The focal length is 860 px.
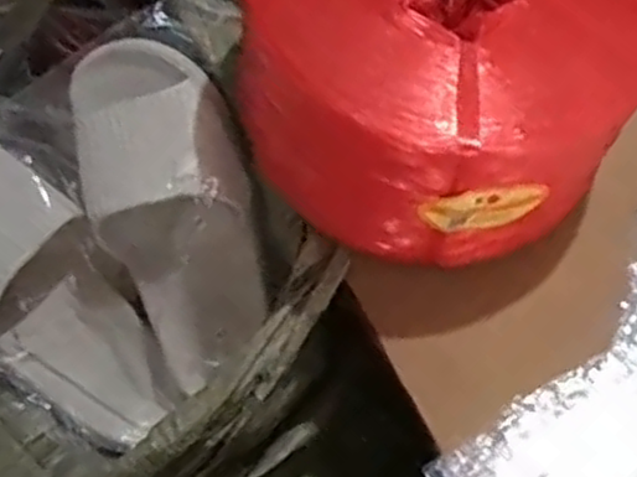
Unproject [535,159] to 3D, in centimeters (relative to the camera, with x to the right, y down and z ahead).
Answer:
(12.0, -4.3, 48.7)

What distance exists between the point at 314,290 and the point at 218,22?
0.799 ft

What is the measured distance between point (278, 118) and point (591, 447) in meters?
0.266

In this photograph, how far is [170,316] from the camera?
605 mm

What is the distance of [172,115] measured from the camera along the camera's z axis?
589mm

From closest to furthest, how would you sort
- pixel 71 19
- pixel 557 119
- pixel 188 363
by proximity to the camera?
pixel 557 119 < pixel 188 363 < pixel 71 19

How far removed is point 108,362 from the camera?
629 mm

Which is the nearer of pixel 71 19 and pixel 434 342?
pixel 434 342

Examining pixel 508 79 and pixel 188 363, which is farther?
pixel 188 363

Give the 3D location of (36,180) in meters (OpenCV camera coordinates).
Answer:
(-0.185, -0.038, 0.563)

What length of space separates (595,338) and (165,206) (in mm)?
287

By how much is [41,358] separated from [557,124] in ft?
1.242

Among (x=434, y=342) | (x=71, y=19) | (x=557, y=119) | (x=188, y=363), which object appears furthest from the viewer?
(x=71, y=19)

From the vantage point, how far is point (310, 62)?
0.521 m

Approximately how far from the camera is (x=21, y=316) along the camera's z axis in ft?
1.900

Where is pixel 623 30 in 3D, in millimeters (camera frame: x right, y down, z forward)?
(173, -117, 508)

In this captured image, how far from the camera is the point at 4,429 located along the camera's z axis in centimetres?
56.5

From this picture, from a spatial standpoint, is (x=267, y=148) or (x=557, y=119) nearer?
(x=557, y=119)

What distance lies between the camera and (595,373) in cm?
50.8

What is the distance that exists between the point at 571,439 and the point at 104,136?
35.8 centimetres

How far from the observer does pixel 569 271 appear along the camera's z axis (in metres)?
0.562

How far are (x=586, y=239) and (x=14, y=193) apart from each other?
0.375 meters

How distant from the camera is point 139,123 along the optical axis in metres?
0.592
